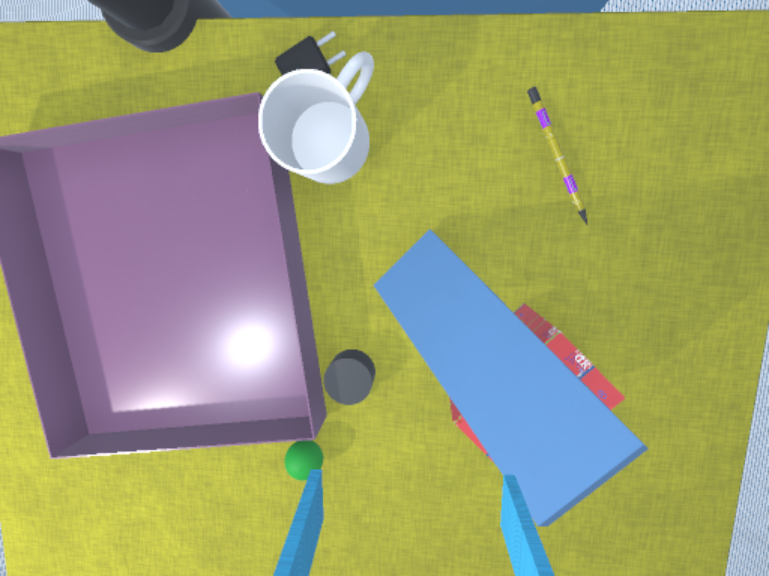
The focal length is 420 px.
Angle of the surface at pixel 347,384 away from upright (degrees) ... 90°
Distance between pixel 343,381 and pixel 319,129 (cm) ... 24.5 centimeters
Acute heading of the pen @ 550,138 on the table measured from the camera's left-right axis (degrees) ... 65°
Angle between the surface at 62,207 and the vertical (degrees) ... 90°
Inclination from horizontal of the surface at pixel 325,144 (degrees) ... 0°
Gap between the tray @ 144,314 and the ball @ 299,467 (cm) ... 1.7 centimeters
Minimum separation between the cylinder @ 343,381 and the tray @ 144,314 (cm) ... 1.1 centimeters
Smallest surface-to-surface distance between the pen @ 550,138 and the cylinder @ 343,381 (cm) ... 24.6 centimeters
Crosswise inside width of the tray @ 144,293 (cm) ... 27.7 centimeters
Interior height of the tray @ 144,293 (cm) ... 4.9 centimeters
